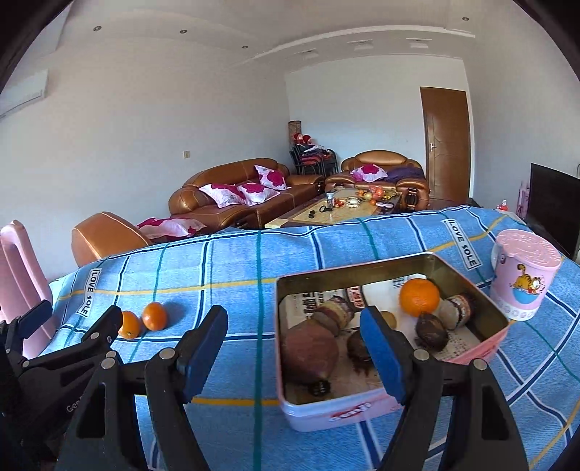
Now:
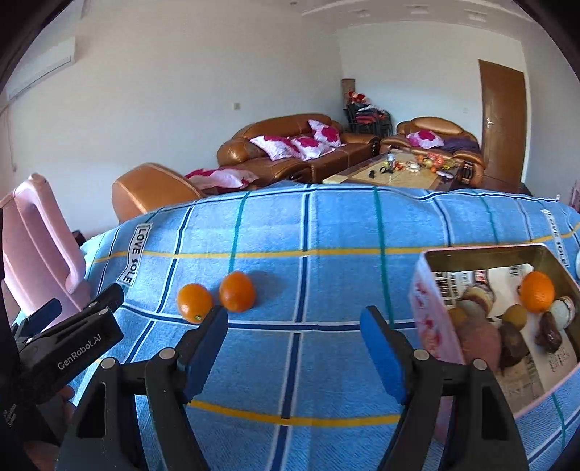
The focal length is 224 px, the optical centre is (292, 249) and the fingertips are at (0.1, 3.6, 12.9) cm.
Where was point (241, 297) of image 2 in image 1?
[155, 319]
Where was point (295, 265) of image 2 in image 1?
[196, 297]
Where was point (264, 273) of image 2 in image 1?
[175, 303]
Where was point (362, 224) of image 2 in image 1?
[244, 262]
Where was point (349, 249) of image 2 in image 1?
[234, 282]
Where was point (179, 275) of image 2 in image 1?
[119, 307]
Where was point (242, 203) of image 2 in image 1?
[162, 252]
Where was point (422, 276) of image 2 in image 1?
[274, 299]
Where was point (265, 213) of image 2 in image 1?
[177, 259]
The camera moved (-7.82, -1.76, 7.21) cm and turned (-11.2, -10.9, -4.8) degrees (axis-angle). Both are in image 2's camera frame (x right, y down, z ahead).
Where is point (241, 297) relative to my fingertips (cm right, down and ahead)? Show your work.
In image 1: (155, 319)
Lens distortion: too large to triangulate
Depth ≈ 18.9 cm
Right of the camera ≈ -4.5 cm
Down from the camera ≈ 4.2 cm
Offset = (right, down, depth) - fingertips = (-4.5, 4.2, 18.9) - (0.1, 3.6, 12.9) = (-4.6, 0.6, 6.0) cm
Would closing now pinch that exact spot? no
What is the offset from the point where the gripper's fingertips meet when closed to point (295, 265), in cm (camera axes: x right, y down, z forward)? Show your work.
In image 1: (196, 297)
Lens distortion: too large to triangulate
Depth ≈ 22.1 cm
Right of the camera = (x - centre x) × depth / focal length = (295 - 292) × 22.1 / 224 = 0.3 cm
Down from the camera = (y - centre y) × depth / focal length = (265 - 249) × 22.1 / 224 = 1.6 cm
Offset = (right, down, depth) - fingertips = (0.3, 1.6, 22.1) - (0.1, 3.6, 12.9) = (0.2, -2.0, 9.2) cm
Would closing now pinch that exact spot? no
